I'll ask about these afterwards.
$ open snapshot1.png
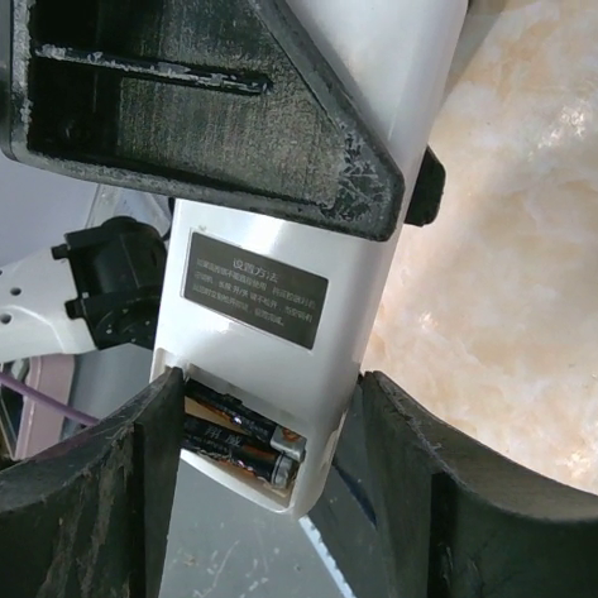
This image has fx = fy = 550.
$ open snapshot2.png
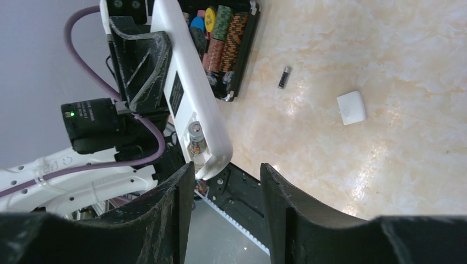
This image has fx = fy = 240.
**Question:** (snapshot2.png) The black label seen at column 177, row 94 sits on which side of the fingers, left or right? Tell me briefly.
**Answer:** Hmm, left.

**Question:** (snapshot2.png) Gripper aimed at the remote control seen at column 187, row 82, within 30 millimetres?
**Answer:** Nope

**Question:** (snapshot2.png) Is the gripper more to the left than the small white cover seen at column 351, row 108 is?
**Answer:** Yep

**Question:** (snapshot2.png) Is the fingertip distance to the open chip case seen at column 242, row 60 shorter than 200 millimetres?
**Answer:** Nope

